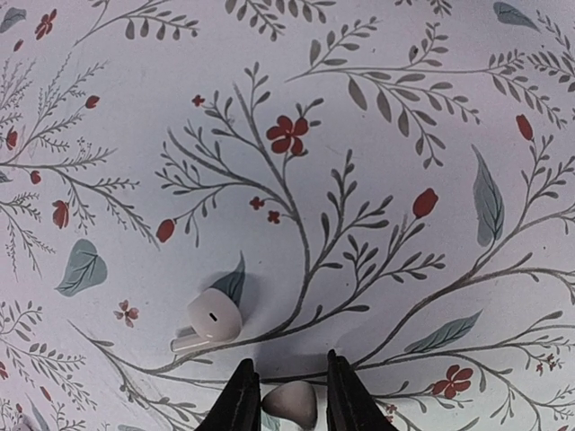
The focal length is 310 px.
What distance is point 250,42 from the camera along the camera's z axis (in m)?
0.09

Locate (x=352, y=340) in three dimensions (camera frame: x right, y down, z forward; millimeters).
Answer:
(21, 42, 93)

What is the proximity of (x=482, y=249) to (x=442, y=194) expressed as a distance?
0.02 meters

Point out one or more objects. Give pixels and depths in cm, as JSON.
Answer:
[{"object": "floral cloth", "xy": [404, 135], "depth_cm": 8.9}, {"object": "white earbud", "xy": [289, 405], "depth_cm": 8.5}]

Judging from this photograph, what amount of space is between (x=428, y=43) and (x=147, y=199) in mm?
110

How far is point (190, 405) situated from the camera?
10.0cm

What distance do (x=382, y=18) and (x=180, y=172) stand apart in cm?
8.7

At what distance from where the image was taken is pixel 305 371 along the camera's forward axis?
0.10 meters

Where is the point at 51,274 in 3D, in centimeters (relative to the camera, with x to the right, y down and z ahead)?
(-10.2, 2.6, 10.3)

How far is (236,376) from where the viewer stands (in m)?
0.08

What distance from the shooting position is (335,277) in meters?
0.09

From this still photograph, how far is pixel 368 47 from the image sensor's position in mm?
88

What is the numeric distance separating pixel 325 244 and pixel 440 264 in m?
0.04

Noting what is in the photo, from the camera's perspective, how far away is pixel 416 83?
0.09 meters

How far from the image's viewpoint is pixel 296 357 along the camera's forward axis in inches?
3.73
